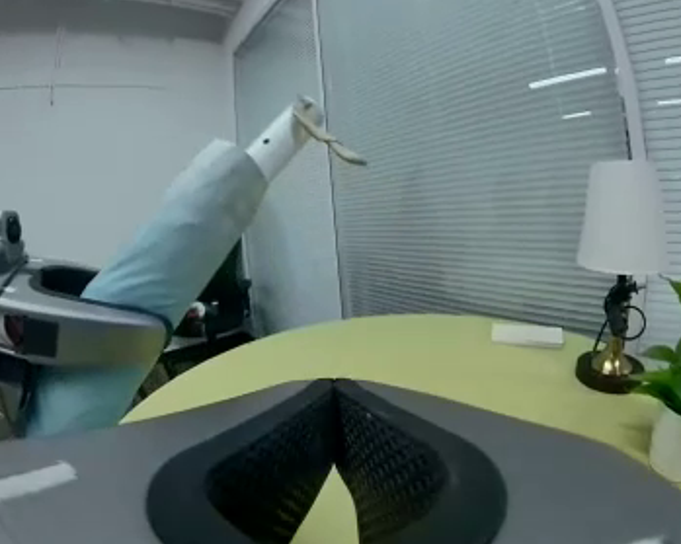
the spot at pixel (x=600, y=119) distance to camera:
19.7 inches
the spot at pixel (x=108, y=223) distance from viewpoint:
68.7 inches
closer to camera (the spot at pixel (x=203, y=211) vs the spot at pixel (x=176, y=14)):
the spot at pixel (x=203, y=211)
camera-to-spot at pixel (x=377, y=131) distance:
40.2 inches
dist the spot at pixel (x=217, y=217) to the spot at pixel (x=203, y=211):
0.4 inches
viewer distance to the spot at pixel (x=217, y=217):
6.9 inches
